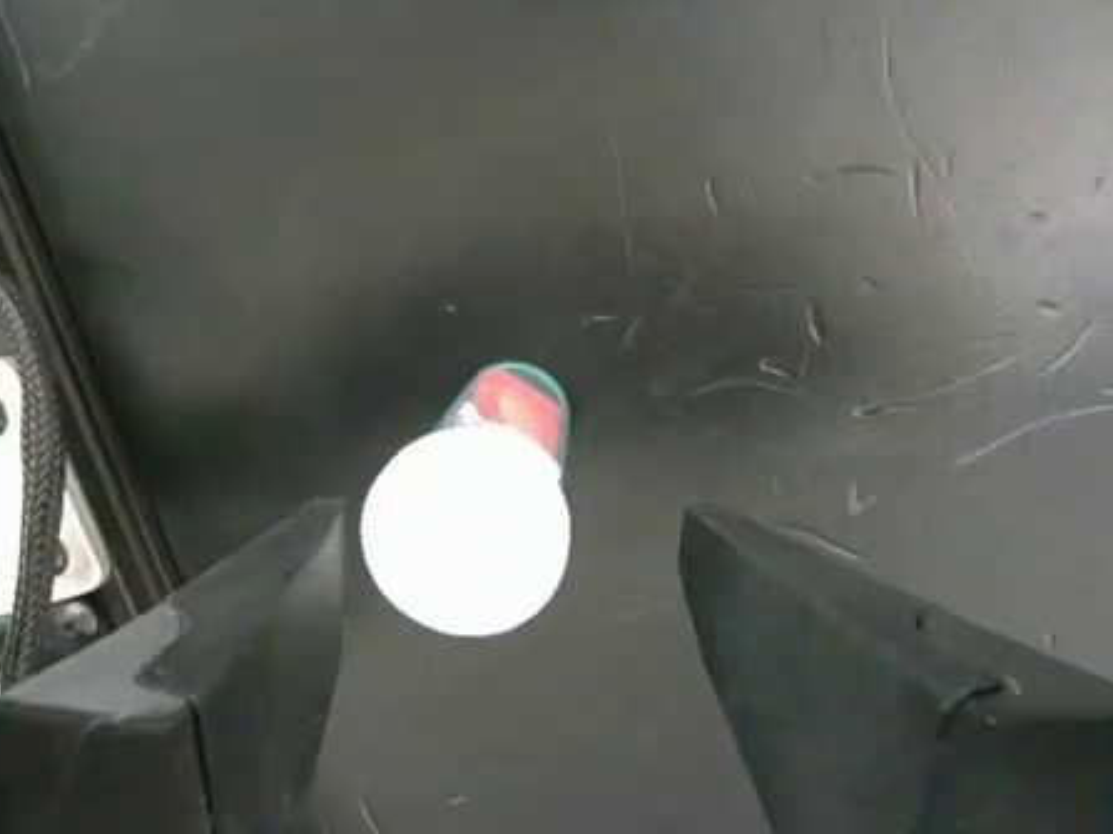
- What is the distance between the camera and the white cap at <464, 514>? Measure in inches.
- Around 4.3 in
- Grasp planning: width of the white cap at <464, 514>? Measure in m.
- Around 0.028 m
